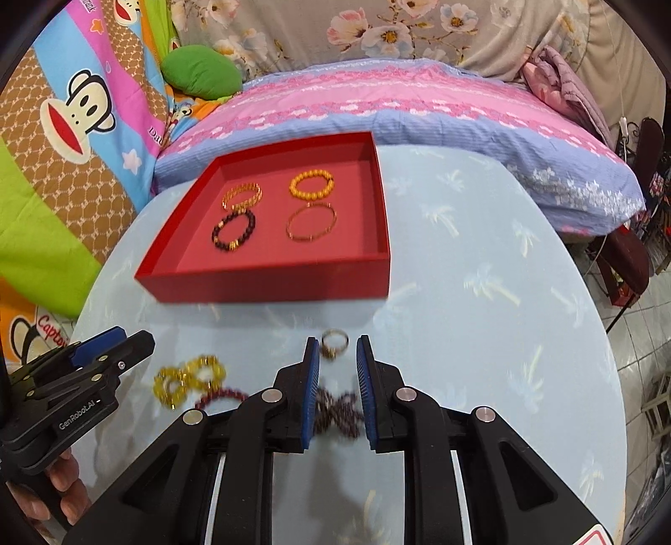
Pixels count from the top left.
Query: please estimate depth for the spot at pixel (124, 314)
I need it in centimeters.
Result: 24 centimeters
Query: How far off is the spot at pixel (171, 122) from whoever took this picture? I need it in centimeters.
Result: 52 centimeters
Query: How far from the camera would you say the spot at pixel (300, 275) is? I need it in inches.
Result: 7 inches
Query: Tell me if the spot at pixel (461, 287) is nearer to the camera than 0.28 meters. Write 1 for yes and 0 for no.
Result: 1
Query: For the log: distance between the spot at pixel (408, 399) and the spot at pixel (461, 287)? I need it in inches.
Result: 6 inches
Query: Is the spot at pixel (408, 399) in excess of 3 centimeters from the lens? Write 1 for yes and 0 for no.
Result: 1
